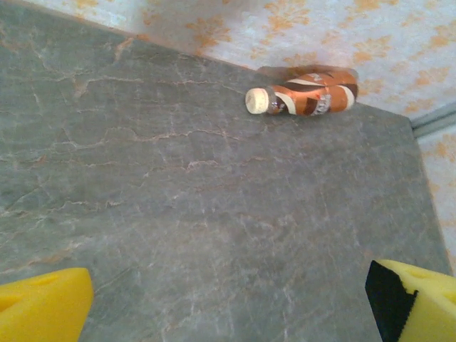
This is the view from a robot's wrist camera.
Which is more compact in actual size, the white cap @ (257, 99) or the bottle? the white cap
the spot where the white cap @ (257, 99) is: what camera-relative move (left/right, up/down, forward/back) gets the bottle @ (312, 94) there? 3 in to the left, 0 in down, 1 in back
